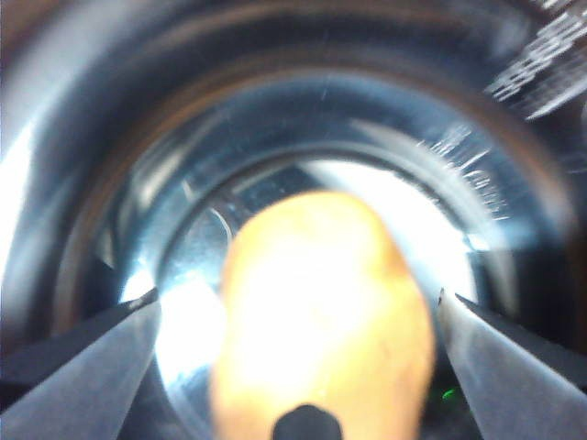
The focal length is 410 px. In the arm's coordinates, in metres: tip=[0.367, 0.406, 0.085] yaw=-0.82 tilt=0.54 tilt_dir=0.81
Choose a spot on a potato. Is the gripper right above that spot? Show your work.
Potato: at (320, 311)
Going straight down, the gripper lands at: (300, 298)
Gap right in the image ≈ 0.006 m
Gap up in the image ≈ -0.003 m
Image right, in the arm's axes = (cos(yaw), sin(yaw)) = (cos(-0.82), sin(-0.82)) = (0.682, -0.731)
Image up, in the arm's axes = (-sin(yaw), cos(yaw)) = (0.731, 0.682)
Move = gap right × image right + gap up × image up = 0.006 × (0.682, -0.731) + (-0.003) × (0.731, 0.682) = (0.002, -0.006) m
New position = tip + move = (0.367, 0.406) + (0.002, -0.006) = (0.369, 0.400) m
Length of the move = √(0.002² + (-0.006)²) = 0.006 m
Lined up (within 0.02 m)? 0.006 < 0.02, so yes
